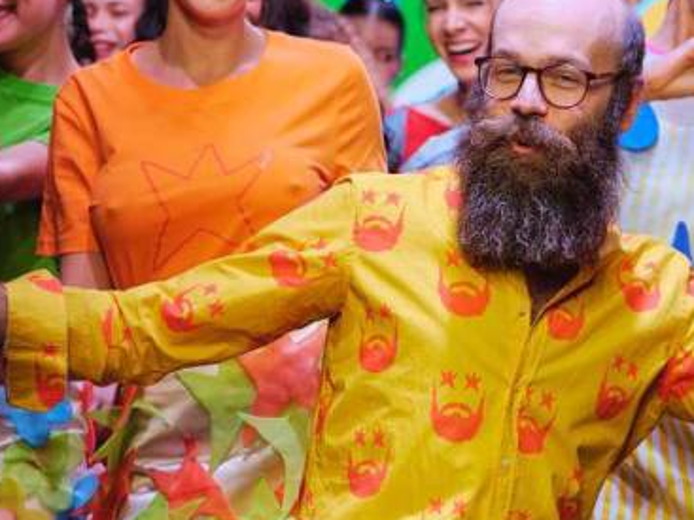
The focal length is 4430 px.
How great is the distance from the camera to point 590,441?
251 inches

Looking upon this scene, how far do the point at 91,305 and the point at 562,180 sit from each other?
77 cm

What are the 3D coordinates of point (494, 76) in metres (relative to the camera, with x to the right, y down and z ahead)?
(0.22, -0.27, 6.47)

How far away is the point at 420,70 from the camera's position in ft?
44.7

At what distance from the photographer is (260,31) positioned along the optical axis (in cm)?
791

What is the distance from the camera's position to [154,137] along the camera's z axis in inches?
294

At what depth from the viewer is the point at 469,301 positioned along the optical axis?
6286 millimetres

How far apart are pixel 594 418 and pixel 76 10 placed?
5077 mm

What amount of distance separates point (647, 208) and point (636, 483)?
1.67 ft

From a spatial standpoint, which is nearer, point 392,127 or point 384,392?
point 384,392

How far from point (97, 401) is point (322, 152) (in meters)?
0.77

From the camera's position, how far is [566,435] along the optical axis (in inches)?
248

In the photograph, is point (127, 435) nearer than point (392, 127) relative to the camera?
Yes

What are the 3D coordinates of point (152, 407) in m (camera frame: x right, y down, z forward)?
(-0.32, 0.24, 7.31)

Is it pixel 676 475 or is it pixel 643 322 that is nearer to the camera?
pixel 643 322

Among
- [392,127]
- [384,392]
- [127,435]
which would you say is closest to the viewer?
[384,392]

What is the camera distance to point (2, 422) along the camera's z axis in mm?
8754

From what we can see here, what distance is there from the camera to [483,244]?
20.6 ft

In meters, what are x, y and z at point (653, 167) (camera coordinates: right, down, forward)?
(0.54, -0.16, 7.81)

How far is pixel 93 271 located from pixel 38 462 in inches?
45.7

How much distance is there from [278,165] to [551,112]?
3.30 ft

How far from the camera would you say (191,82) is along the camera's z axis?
300 inches

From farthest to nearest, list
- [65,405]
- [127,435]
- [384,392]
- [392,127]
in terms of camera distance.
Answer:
[392,127]
[65,405]
[127,435]
[384,392]
